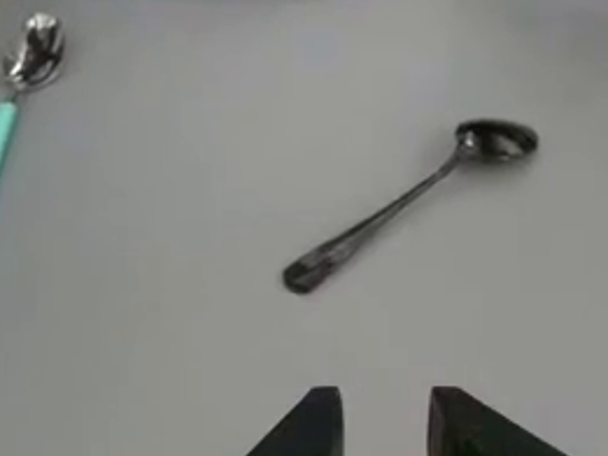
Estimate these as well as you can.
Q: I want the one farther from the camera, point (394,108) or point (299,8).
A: point (299,8)
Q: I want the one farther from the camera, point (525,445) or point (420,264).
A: point (420,264)
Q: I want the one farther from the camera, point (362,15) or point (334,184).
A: point (362,15)
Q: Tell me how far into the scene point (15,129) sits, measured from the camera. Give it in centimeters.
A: around 43.3 centimeters
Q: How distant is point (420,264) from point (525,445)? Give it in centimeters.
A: around 26.5 centimeters
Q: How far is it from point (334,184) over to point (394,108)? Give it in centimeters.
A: around 7.3 centimeters
